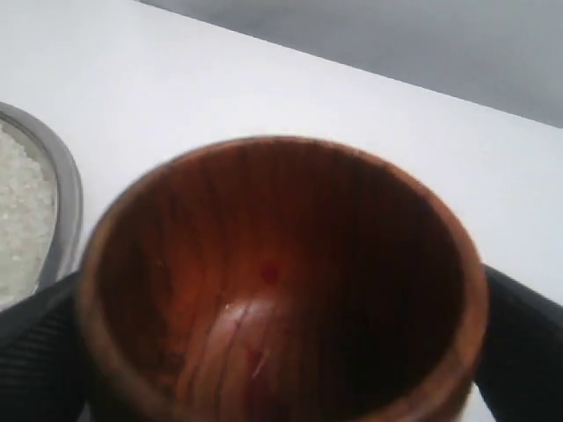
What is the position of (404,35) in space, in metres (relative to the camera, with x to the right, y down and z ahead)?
(0.093, -0.120, 0.329)

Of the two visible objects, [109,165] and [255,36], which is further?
[255,36]

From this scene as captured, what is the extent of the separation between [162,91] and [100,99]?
0.037 meters

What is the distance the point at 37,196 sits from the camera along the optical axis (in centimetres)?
15.0

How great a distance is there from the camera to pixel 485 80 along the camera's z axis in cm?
30.4

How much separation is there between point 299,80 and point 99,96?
0.129m

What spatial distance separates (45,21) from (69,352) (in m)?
0.363

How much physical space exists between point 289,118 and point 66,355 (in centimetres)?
20.1

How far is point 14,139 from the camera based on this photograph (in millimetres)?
173

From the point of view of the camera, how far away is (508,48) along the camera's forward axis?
11.22 inches

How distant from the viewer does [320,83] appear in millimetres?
296

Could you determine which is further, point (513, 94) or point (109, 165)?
point (513, 94)

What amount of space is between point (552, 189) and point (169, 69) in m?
0.244

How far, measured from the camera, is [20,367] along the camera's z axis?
6.9 centimetres

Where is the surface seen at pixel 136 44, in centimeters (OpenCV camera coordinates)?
(-11.0, -11.5, 33.4)

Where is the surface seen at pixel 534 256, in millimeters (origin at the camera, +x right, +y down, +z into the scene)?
(105, 26, 182)

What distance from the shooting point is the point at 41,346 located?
0.073 metres

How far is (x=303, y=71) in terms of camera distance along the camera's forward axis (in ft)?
1.017

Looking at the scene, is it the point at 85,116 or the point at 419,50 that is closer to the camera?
the point at 85,116

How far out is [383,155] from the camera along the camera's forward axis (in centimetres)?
23.4

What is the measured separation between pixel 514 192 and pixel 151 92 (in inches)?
8.47

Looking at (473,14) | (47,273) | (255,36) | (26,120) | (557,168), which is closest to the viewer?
(47,273)

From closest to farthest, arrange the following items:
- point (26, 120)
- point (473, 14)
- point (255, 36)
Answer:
point (26, 120) < point (473, 14) < point (255, 36)
